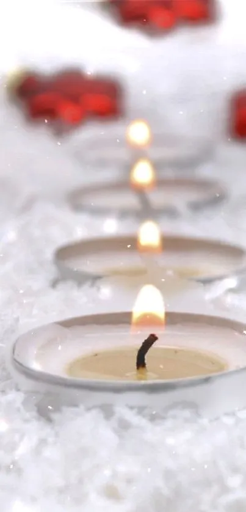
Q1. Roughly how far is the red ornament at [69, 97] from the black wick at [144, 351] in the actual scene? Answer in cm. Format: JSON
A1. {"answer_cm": 18.8}

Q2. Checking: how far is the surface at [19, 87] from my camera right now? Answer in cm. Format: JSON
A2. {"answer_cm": 33.6}

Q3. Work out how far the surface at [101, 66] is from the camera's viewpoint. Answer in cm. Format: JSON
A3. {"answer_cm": 33.5}

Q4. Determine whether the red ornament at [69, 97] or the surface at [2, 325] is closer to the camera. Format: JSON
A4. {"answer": "surface at [2, 325]"}

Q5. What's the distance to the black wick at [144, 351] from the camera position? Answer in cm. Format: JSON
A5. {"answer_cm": 15.1}

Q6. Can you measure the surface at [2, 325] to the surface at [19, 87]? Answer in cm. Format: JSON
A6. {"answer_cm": 17.4}

